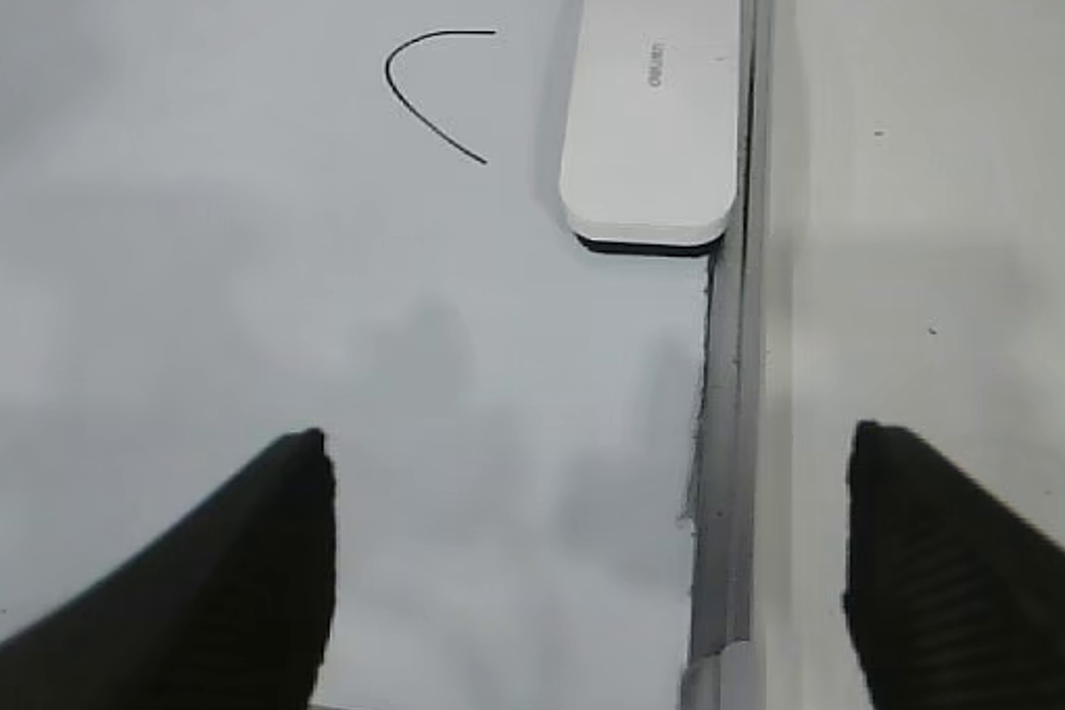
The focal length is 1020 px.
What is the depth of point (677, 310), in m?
0.346
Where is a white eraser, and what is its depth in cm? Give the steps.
Location: (648, 176)
Opposite edges: (569, 109), (738, 114)
Size in pixels = √((738 - 569)² + (114 - 109)²) = 169 px
Physical size ≈ 6.0 cm
Depth = focal length × physical size / size in pixels = 1020 × 6.0 / 169 = 36.2 cm
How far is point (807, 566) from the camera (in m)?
0.301
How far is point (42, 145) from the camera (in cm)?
39.7
